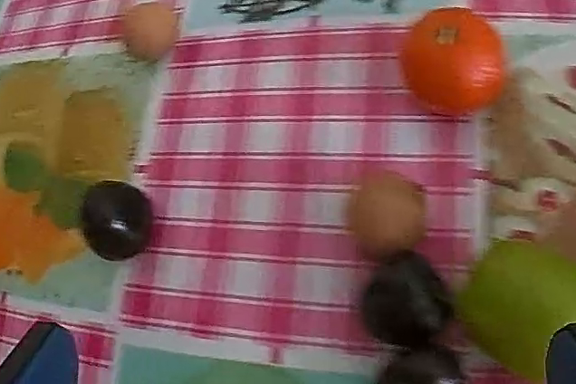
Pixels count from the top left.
Claim one: the green fruit at <524, 291> sits left of the brown ball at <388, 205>. Claim two: the green fruit at <524, 291> sits right of the brown ball. Which claim is false, the second claim or the first claim?
Answer: The first claim
Would a gripper nudging the green fruit at <524, 291> straight to the image's closest side edge push it left or right?
Answer: Right
If the left half of the photo were blacked out, could you still see the brown ball?
Answer: Yes
Cropping in from just one edge, from which edge, top or bottom, would the green fruit at <524, 291> survive longer than the brown ball?
Answer: Top
